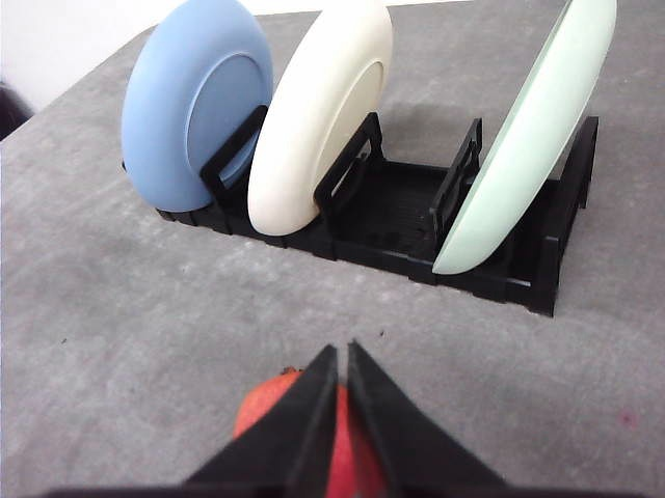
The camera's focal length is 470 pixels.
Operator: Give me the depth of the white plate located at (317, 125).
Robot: 0.300 meters.
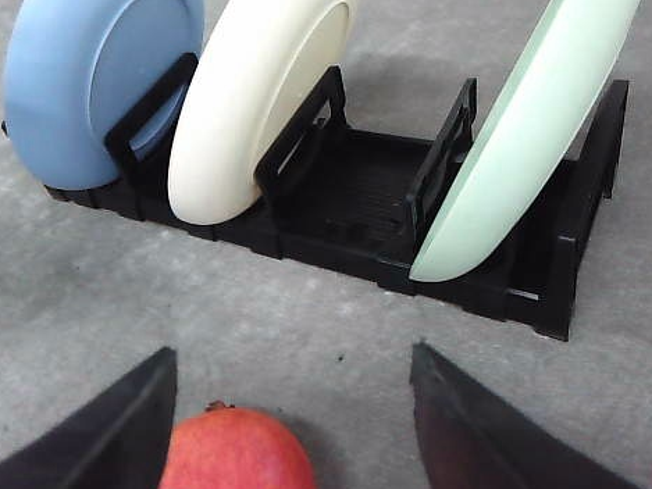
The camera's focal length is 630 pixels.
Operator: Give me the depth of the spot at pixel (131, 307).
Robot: 0.411 meters.
